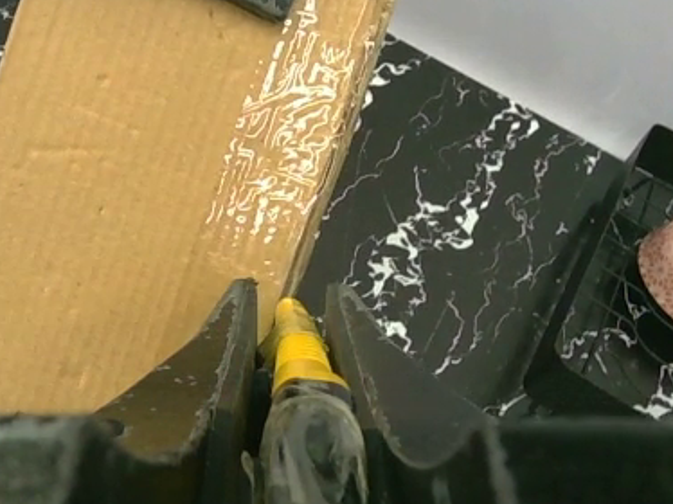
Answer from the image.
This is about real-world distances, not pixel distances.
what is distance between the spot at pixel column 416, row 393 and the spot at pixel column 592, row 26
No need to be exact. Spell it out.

Sixty-three centimetres

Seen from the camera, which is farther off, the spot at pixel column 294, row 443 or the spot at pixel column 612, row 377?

The spot at pixel column 612, row 377

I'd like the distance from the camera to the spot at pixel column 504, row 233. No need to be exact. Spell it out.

Sixty centimetres

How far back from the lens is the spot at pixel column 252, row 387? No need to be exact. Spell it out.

Eleven centimetres

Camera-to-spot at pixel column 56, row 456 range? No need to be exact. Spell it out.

Three centimetres

